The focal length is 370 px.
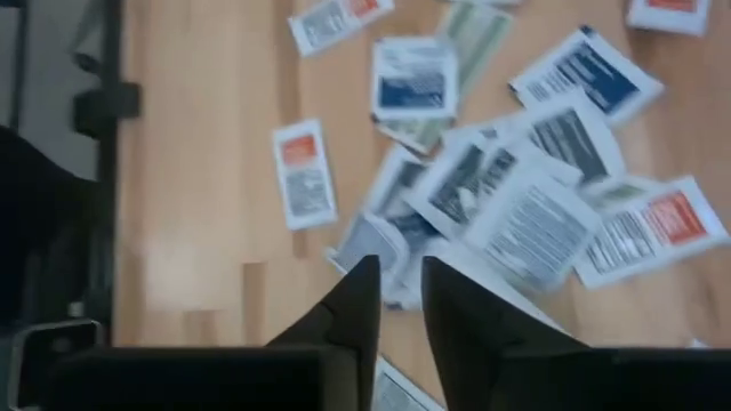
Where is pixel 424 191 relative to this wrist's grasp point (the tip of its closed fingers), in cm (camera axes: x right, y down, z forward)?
(1.8, -2.6, 7.4)

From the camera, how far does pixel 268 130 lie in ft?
0.758

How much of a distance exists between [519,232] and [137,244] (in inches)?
9.35

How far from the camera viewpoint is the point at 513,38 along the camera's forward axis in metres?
0.197

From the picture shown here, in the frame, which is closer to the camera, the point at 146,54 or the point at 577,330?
the point at 577,330

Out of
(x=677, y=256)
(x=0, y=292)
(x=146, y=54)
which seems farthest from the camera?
(x=146, y=54)

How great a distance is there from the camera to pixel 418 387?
185mm

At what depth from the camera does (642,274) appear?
16.5cm

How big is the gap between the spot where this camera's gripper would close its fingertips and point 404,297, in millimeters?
78

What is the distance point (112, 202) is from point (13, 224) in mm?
52

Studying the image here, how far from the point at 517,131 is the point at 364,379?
15.0 cm

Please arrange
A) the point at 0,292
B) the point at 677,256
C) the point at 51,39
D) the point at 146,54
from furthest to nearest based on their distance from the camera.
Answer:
the point at 51,39, the point at 146,54, the point at 0,292, the point at 677,256

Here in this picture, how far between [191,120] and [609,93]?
0.247m

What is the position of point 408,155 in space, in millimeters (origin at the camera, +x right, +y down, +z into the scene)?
(22, -28, 201)

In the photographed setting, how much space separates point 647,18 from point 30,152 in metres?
0.401

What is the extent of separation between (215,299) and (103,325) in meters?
0.078

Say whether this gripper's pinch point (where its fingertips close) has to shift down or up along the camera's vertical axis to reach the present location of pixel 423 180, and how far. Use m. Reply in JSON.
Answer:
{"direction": "up", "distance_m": 0.031}

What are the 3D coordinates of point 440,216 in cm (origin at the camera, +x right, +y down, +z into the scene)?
(3.5, 0.5, 17.8)

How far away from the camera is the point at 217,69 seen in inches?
9.81

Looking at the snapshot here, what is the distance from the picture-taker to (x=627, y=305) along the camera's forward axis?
0.542 feet

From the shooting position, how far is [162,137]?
0.835 feet

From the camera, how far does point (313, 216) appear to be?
214mm

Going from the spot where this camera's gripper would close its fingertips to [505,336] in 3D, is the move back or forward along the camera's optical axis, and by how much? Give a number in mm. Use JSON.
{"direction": "back", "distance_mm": 47}

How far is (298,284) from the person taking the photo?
21.1cm

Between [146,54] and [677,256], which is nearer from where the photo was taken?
[677,256]

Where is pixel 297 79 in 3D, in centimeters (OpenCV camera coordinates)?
(-4.3, -7.9, 23.0)

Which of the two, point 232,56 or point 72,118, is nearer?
point 232,56
